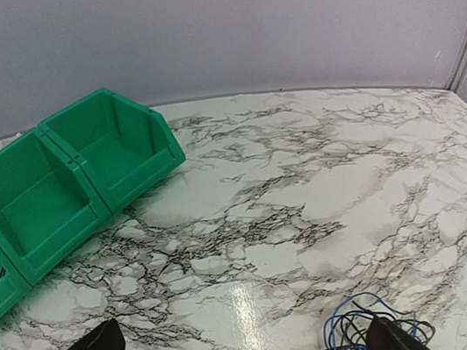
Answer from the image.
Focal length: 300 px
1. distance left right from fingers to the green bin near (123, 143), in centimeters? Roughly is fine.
19 cm to the left
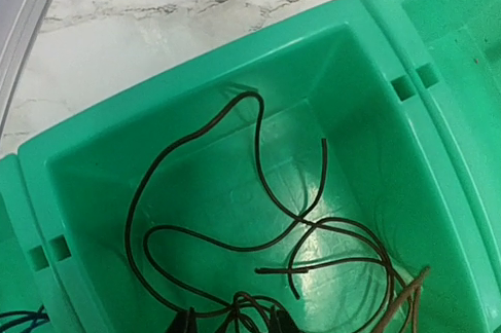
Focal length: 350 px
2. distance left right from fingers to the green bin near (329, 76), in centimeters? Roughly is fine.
4 cm to the right
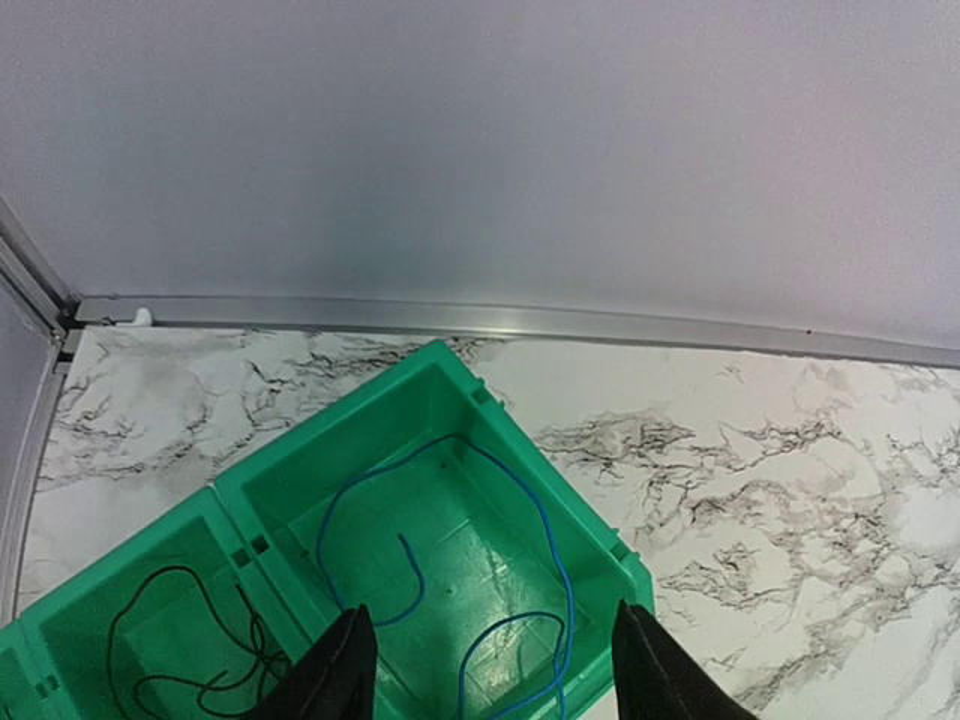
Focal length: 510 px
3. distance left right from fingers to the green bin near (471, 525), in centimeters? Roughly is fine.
1 cm to the left
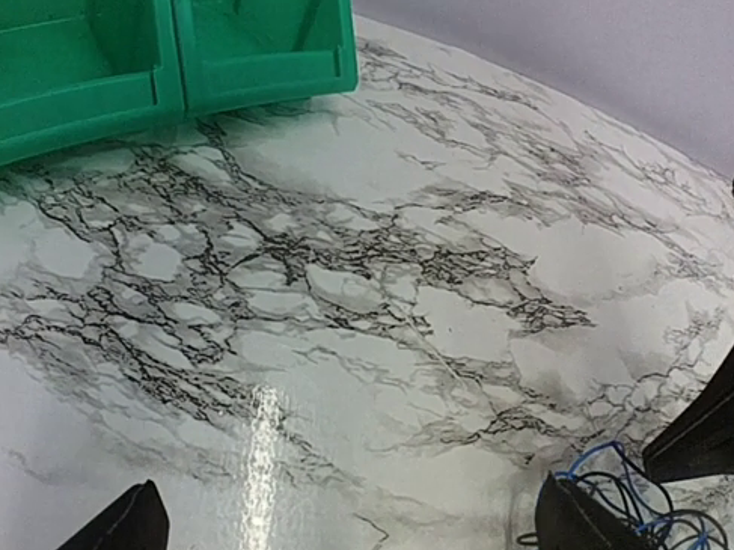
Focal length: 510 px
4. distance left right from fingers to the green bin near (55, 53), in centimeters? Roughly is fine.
20 cm to the left
